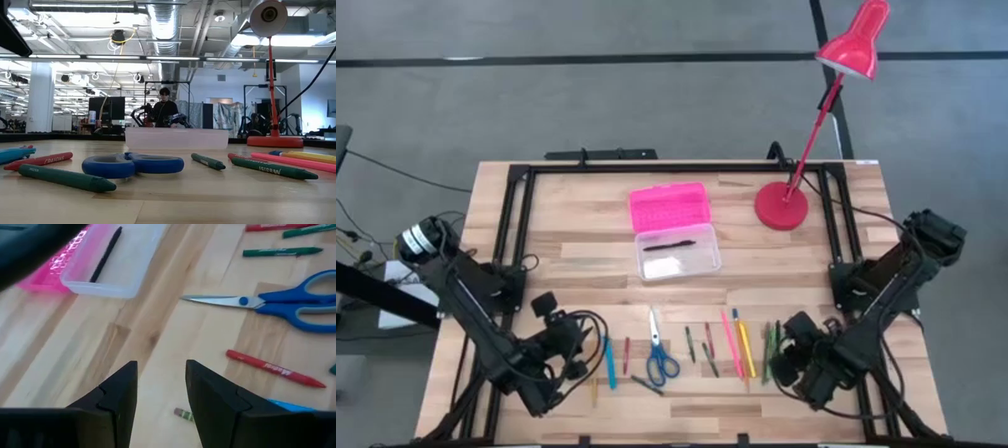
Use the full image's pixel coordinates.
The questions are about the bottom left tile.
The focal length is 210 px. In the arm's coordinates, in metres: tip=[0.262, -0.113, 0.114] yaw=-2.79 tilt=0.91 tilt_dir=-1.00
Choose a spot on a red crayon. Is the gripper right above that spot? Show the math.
Red crayon: pixel (274, 369)
Going straight down, the gripper lands at: (186, 412)
Error right in the image: about 0.092 m
Error up in the image: about 0.036 m
Image right, in the arm's axes = (cos(yaw), sin(yaw)) = (cos(-2.79), sin(-2.79)) = (-0.939, -0.344)
Image up, in the arm's axes = (-sin(yaw), cos(yaw)) = (0.344, -0.939)
Move = error right * image right + error up * image up = 0.092 * (-0.939, -0.344) + 0.036 * (0.344, -0.939) = (-0.074, -0.065) m
Goal = tip + move = (0.262, -0.113) + (-0.074, -0.065) = (0.188, -0.178) m
Distance to move = sqrt((-0.074)^2 + (-0.065)^2) = 0.098 m
Lined up (within 0.02 m)? 0.098 >= 0.02, so no
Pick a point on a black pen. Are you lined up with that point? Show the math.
Black pen: pixel (106, 254)
Going straight down, the gripper lands at: (186, 412)
Error right in the image: about -0.111 m
Error up in the image: about 0.273 m
Image right, in the arm's axes = (cos(yaw), sin(yaw)) = (cos(-2.79), sin(-2.79)) = (-0.939, -0.344)
Image up, in the arm's axes = (-sin(yaw), cos(yaw)) = (0.344, -0.939)
Move = error right * image right + error up * image up = -0.111 * (-0.939, -0.344) + 0.273 * (0.344, -0.939) = (0.198, -0.218) m
Goal = tip + move = (0.262, -0.113) + (0.198, -0.218) = (0.460, -0.331) m
Distance to move = sqrt(0.198^2 + (-0.218)^2) = 0.294 m
Lined up (within 0.02 m)? 0.294 >= 0.02, so no
